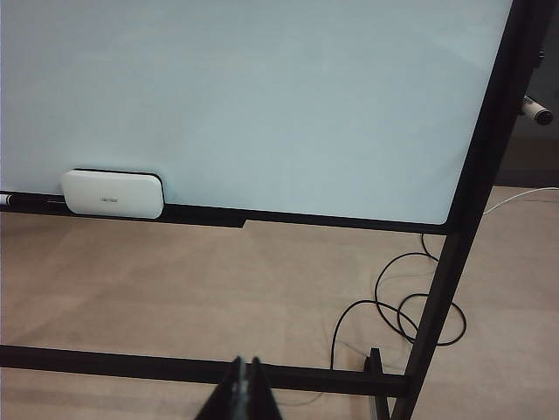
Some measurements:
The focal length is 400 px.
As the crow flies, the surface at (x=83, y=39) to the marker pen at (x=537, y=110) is 50.3 cm.
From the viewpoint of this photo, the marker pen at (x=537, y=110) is 41.6 cm away.
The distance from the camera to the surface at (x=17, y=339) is 119.3 cm.
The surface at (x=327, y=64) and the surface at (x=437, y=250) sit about 136.4 cm from each other.
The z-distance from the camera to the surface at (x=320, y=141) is 49.8 cm.
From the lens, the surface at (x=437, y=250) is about 163.9 cm away.
